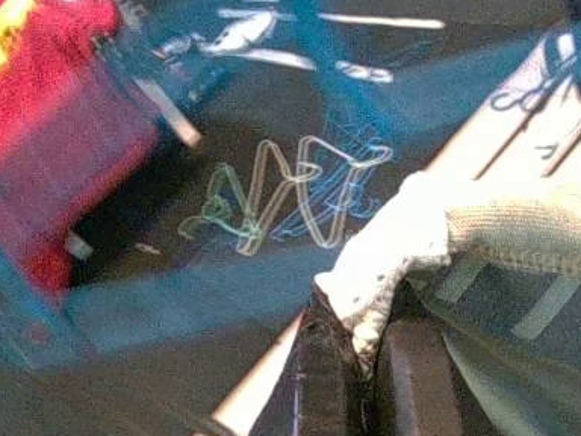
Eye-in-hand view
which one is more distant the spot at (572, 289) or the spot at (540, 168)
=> The spot at (540, 168)
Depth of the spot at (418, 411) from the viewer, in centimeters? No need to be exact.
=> 7 centimetres
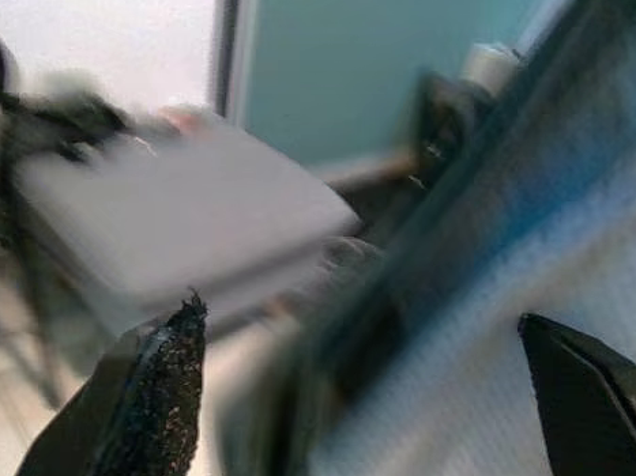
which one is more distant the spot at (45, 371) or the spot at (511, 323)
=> The spot at (45, 371)
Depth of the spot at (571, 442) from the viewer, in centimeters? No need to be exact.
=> 9 centimetres
